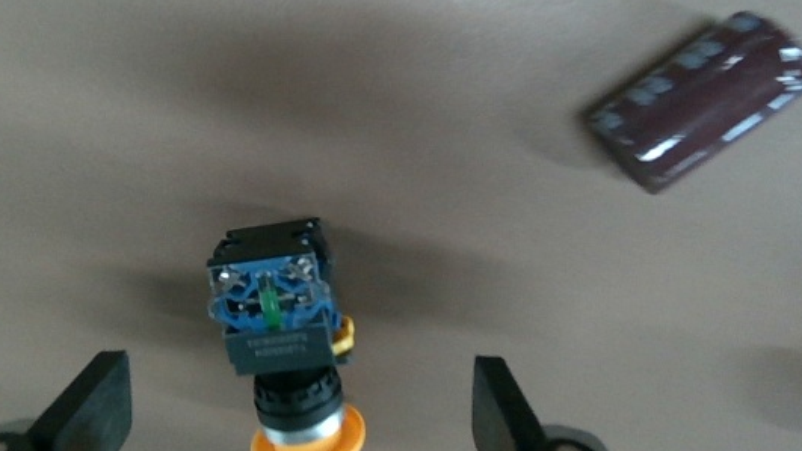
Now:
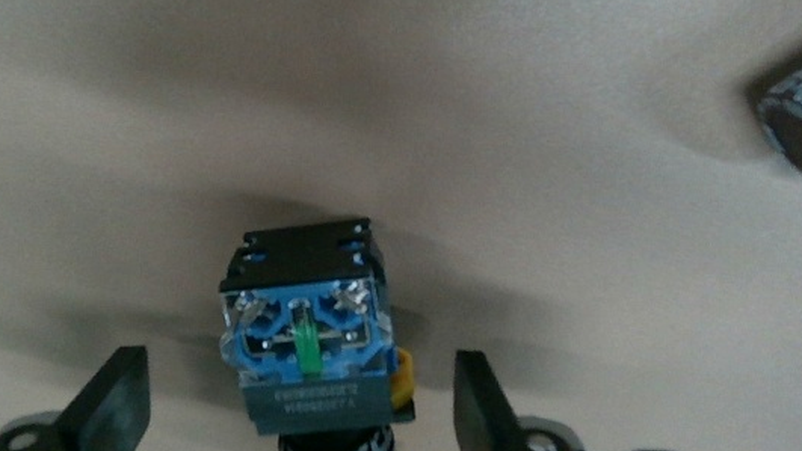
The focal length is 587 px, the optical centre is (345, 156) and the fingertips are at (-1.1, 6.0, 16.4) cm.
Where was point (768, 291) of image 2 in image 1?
[618, 268]
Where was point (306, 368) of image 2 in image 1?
[270, 322]
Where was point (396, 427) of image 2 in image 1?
[339, 369]
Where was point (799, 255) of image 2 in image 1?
[637, 240]
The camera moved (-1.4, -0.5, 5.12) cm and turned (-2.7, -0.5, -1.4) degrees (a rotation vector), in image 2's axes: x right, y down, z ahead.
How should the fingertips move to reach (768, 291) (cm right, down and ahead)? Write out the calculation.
Same point in image 1: (618, 268)
Lens distortion: small
Corrected for the turn = (618, 268) rotated by (2.7, 0.5, 1.4) degrees = (620, 247)
Shift in x = 620 - 768 = -148 px
Pixels from centre = 620 - 345 = 275 px
Depth = (focal length * move right - pixels from centre * move ahead) / shift = (587 * (-1.4) - 275 * 5.12) / (-148) = (-821.8 - 1408) / (-148) = -2229.8 / (-148) = 15.1 cm
Right of the camera = (x - centre x) * depth / focal length = (768 - 345) * 15.1 / 587 = 10.9 cm
Down from the camera = (y - centre y) * depth / focal length = (291 - 156) * 15.1 / 587 = 3.5 cm
From the fingertips = (right, down, depth) - fingertips = (10.9, 3.5, 15.1) - (-1.1, 6.0, 16.4) = (12.0, -2.5, -1.3) cm
Would the fingertips close on that exact spot? no
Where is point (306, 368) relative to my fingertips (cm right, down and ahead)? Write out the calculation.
Same point in image 1: (270, 322)
Lens distortion: small
Corrected for the turn = (270, 322) rotated by (2.7, 0.5, 1.4) degrees = (272, 291)
Shift in y = 291 - 368 = -77 px
Pixels from centre = 291 - 156 = 135 px
Depth = (focal length * move down - pixels from centre * move ahead) / shift = (587 * (-0.5) - 135 * 5.12) / (-77) = (-293.5 - 691.2) / (-77) = -984.7 / (-77) = 12.8 cm
Right of the camera = (x - centre x) * depth / focal length = (306 - 345) * 12.8 / 587 = -0.9 cm
Down from the camera = (y - centre y) * depth / focal length = (368 - 156) * 12.8 / 587 = 4.6 cm
From the fingertips = (right, down, depth) - fingertips = (-0.9, 4.6, 12.8) - (-1.1, 6.0, 16.4) = (0.2, -1.4, -3.6) cm
Would the fingertips close on that exact spot? maybe
